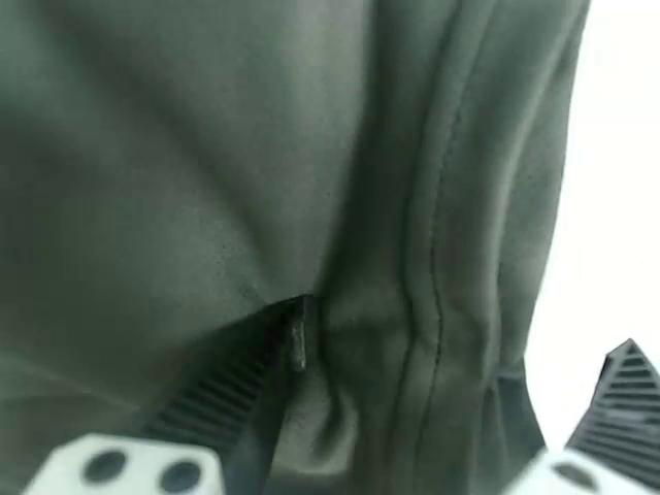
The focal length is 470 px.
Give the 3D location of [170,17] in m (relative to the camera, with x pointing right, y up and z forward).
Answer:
(-0.030, 0.044, 0.092)

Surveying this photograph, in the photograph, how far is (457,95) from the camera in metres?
0.10

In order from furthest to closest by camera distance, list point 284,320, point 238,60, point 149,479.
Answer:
point 284,320 → point 238,60 → point 149,479

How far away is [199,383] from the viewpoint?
9.6 centimetres

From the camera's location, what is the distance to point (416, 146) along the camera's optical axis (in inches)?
4.18

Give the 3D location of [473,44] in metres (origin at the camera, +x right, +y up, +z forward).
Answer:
(0.030, 0.040, 0.095)

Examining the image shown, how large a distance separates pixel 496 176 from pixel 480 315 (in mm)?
34

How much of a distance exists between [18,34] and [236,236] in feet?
0.20

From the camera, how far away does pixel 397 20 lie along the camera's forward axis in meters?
0.10

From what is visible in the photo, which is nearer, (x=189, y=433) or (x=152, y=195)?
(x=189, y=433)

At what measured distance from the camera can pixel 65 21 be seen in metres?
0.09

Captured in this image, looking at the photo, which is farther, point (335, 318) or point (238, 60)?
point (335, 318)

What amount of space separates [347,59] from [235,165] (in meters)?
0.03

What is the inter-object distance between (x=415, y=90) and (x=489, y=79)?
1.5 cm

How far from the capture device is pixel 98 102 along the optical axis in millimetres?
98

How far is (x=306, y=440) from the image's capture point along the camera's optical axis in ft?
0.45

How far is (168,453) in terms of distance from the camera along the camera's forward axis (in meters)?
0.07

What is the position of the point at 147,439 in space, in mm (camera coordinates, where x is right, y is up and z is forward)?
(-30, -34, 80)

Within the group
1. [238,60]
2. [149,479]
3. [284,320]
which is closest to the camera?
[149,479]

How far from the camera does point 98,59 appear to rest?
94 millimetres

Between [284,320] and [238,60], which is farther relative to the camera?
[284,320]

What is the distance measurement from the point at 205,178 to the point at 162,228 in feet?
0.05

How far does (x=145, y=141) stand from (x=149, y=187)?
0.034 feet
